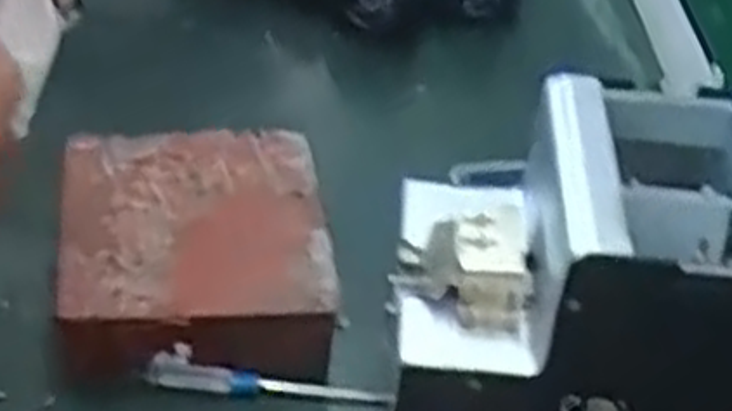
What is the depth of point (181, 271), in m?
0.60
